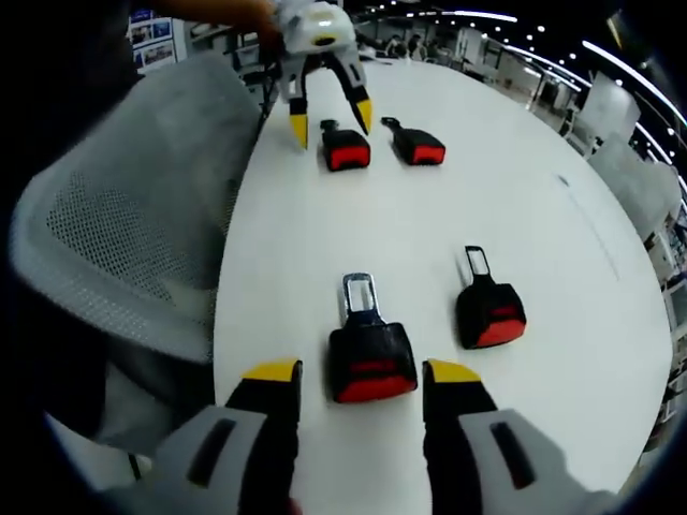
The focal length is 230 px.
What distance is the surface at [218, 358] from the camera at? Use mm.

134 millimetres

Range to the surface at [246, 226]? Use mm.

201 millimetres

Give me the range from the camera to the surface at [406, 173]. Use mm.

252 millimetres

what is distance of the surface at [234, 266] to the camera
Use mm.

177 millimetres

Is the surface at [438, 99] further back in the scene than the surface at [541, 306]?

yes

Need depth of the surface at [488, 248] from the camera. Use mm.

197 millimetres

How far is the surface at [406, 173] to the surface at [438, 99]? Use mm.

446 millimetres

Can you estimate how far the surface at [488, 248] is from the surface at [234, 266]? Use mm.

239 millimetres

